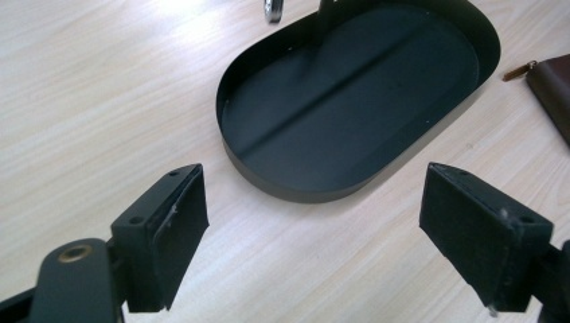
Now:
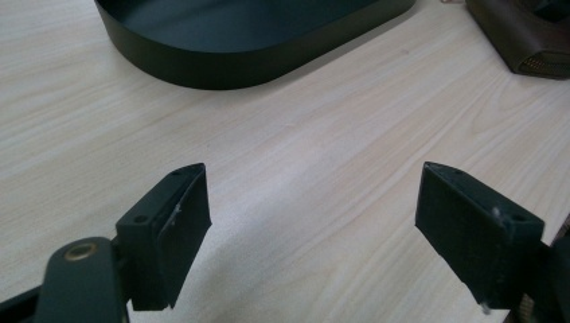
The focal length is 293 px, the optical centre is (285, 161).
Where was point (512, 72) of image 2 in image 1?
out of view
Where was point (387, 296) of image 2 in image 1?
out of view
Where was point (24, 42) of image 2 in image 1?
[169, 169]
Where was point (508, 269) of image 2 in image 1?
on the gripper
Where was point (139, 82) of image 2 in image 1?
[257, 201]
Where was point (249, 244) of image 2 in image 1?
out of view
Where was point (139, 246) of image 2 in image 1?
on the gripper
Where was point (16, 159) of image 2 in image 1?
[186, 277]
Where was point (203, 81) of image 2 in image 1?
[309, 201]
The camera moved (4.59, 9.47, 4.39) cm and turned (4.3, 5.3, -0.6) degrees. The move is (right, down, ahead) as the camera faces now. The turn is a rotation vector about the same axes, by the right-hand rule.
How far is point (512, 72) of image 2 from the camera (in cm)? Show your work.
Match in image 1: out of view, so can't triangulate
Estimated depth ≈ 24.1 cm
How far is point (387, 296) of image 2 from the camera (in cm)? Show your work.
Match in image 1: out of view, so can't triangulate
Estimated depth ≈ 13.8 cm
